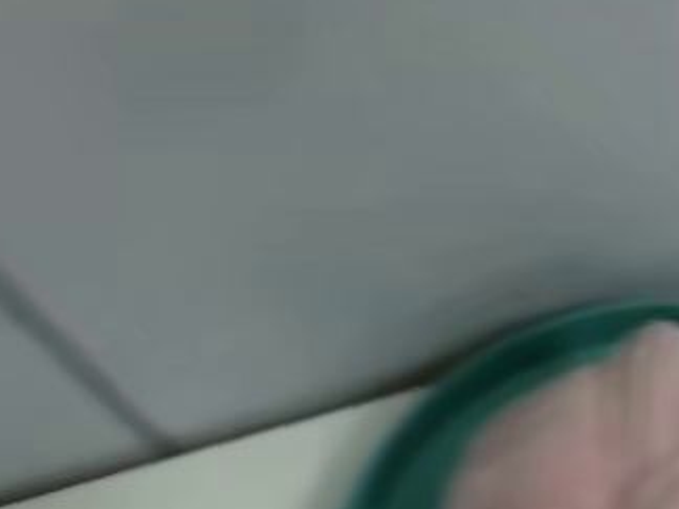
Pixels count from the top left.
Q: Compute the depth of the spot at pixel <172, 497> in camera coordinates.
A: roughly 35.4 centimetres
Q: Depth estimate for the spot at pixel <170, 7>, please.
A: roughly 23.3 centimetres
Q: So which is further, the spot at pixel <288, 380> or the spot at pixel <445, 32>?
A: the spot at pixel <288, 380>
